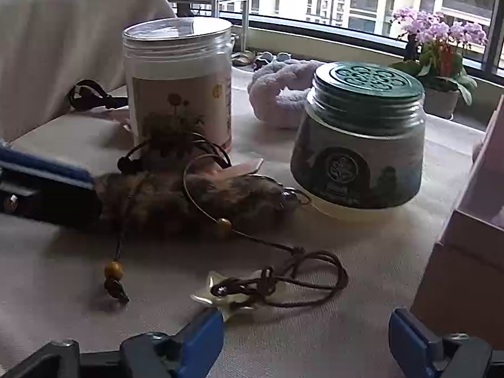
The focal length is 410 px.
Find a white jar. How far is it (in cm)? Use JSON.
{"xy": [177, 62], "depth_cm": 22.5}
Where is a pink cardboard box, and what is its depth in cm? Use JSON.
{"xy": [479, 265], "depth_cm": 15.3}
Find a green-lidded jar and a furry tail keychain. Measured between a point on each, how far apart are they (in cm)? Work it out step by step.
Green-lidded jar: at (356, 157), depth ≈ 22.1 cm
Furry tail keychain: at (143, 200), depth ≈ 22.0 cm
Difference in the image plane ≈ 12.1 cm
Depth difference = 22.1 - 22.0 = 0.1 cm
Straight-line distance = √(difference in the image plane² + depth difference²) = √(12.1² + 0.1²) = 12.1 cm
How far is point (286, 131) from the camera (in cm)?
34.5
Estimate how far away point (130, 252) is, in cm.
21.4
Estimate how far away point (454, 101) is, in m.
1.70
